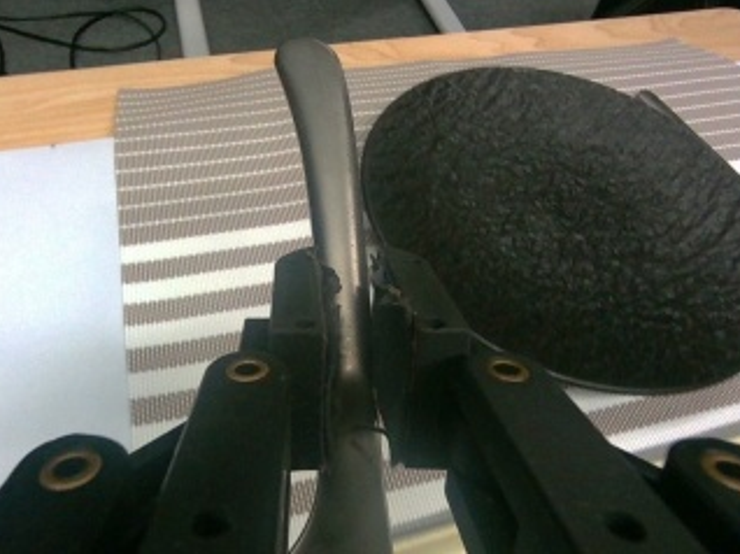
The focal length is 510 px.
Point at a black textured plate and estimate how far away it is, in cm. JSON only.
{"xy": [575, 215], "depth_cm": 26.6}
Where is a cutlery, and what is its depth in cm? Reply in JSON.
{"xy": [326, 145], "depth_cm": 11.7}
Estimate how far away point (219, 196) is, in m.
0.268
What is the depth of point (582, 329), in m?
0.225
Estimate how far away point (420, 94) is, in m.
0.290
